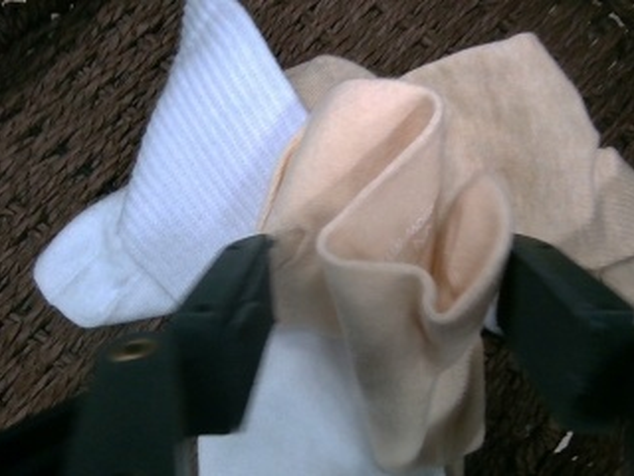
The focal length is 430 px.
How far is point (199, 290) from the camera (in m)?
0.077
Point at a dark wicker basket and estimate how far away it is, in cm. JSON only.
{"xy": [42, 86], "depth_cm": 15.5}
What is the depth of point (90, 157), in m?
0.154
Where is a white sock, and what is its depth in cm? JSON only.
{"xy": [121, 264], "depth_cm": 13.7}
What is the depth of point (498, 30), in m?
0.179
